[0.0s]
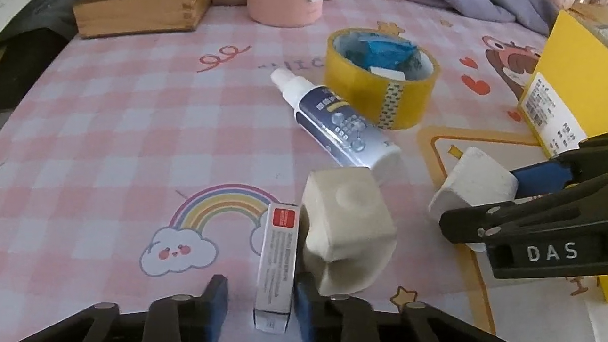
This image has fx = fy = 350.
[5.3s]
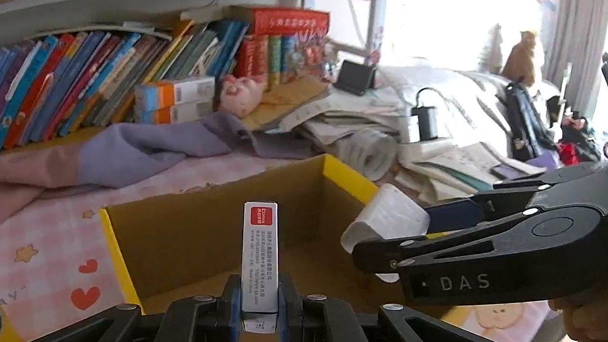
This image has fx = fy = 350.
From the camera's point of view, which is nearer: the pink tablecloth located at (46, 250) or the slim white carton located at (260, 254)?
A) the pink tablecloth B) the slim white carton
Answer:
B
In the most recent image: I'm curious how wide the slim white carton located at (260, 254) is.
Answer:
1.4 cm
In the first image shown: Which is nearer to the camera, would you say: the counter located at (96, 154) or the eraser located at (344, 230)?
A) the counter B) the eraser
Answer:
B
